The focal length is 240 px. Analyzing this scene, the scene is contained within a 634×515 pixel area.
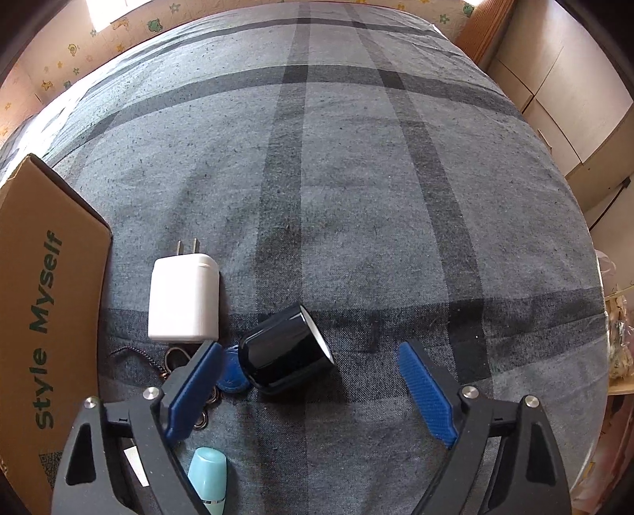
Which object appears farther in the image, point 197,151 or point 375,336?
point 197,151

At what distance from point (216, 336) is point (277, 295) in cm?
4.2

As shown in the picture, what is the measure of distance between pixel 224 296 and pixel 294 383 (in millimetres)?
68

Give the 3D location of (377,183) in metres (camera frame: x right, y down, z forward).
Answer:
(0.046, -0.065, 0.161)

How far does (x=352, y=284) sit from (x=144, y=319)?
0.139 metres

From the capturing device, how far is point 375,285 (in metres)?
0.138

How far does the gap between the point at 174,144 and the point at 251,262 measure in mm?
158

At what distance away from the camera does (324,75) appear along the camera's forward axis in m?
0.214

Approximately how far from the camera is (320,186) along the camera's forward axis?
0.161 metres

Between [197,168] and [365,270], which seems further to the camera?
[197,168]

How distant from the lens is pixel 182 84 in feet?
0.740

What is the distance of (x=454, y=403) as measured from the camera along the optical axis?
6.1cm

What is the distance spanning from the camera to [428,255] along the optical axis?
0.143m

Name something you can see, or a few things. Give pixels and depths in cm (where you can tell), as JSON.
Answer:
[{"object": "black cylindrical cap", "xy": [285, 349], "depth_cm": 10.3}, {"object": "white charger", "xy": [184, 297], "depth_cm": 12.1}, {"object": "pale blue bottle", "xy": [208, 479]}, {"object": "blue key fob", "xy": [232, 374], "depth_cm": 12.5}, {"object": "grey plaid bedcover", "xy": [357, 166], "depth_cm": 16.6}]

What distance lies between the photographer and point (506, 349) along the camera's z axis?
12.3cm

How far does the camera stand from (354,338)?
0.429ft

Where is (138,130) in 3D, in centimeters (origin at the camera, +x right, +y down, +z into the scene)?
(-20.9, -17.3, 19.8)

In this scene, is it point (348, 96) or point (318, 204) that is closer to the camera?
point (318, 204)
